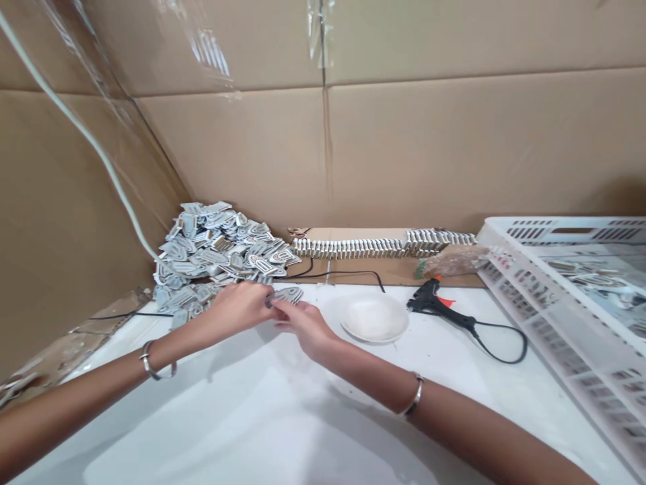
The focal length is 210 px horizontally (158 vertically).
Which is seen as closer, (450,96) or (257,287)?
(257,287)

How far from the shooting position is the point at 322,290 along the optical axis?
0.46 m

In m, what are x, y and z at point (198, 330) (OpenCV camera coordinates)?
(-0.141, 0.132, 0.240)

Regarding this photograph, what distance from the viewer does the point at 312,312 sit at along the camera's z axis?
0.32 m

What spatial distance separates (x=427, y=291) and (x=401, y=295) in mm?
50

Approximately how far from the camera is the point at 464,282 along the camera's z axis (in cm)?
46.9

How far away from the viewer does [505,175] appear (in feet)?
1.41

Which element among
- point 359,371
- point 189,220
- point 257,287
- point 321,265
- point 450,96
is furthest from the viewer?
point 321,265

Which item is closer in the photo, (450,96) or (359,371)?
(359,371)

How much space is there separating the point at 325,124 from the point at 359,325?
477 millimetres

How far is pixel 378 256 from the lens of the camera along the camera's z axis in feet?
1.81

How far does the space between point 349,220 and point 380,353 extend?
370 mm

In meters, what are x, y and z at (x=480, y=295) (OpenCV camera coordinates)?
(0.328, 0.146, 0.441)

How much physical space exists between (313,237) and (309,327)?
1.488 feet

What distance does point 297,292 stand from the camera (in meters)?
0.35

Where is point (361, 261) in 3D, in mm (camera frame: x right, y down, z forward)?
(101, 64, 547)

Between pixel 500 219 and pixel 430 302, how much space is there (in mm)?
282

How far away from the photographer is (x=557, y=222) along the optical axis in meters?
0.45

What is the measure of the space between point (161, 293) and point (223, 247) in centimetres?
17.7

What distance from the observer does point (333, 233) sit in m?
0.70

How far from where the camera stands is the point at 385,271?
50.8cm

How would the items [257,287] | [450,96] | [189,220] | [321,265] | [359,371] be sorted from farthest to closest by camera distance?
1. [321,265]
2. [189,220]
3. [450,96]
4. [257,287]
5. [359,371]
